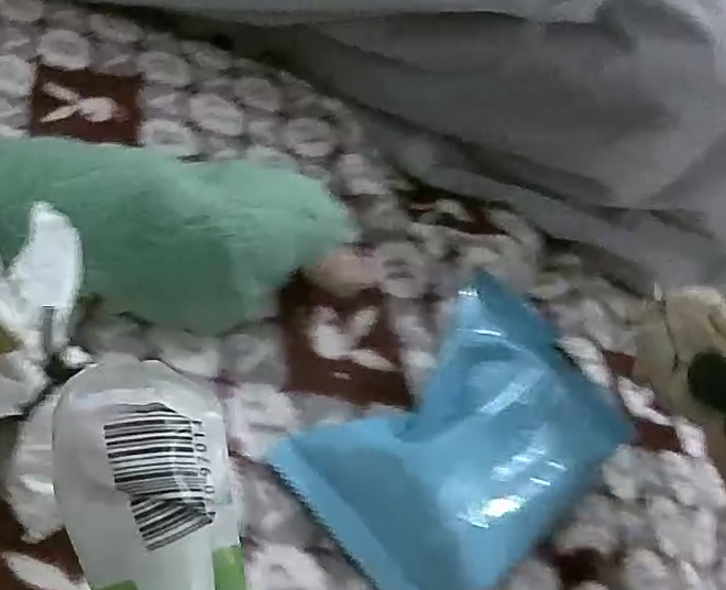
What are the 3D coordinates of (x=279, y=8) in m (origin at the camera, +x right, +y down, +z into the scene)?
(-0.031, -0.136, 0.299)

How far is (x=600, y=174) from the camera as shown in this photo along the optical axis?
1.090 feet

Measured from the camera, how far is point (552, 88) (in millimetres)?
309

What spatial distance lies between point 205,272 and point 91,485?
0.430ft

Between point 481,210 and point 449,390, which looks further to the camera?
point 481,210

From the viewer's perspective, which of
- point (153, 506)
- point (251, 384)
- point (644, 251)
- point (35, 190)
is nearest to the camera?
point (153, 506)

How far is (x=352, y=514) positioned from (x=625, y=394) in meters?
0.181

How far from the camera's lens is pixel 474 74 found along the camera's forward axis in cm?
31.8

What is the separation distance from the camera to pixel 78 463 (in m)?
0.072

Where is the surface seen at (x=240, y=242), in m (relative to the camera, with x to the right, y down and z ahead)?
(-0.036, -0.016, 0.200)

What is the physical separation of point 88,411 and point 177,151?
22.6cm

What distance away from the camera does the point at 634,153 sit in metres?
0.323

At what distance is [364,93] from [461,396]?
0.197 m

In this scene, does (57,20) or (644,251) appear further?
(644,251)

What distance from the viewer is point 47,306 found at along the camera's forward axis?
0.529ft

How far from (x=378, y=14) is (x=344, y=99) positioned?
0.066 meters

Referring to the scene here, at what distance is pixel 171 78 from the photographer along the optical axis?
0.313 meters

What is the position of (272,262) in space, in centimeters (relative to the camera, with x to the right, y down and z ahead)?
(-2.8, -1.0, 21.1)

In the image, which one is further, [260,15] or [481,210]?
[481,210]

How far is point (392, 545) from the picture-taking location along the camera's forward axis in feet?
0.622

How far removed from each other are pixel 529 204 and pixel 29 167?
25.5 centimetres

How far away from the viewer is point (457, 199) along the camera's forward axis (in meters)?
0.362

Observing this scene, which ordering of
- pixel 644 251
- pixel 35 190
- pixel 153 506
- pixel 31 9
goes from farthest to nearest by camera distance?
pixel 644 251 > pixel 31 9 > pixel 35 190 > pixel 153 506
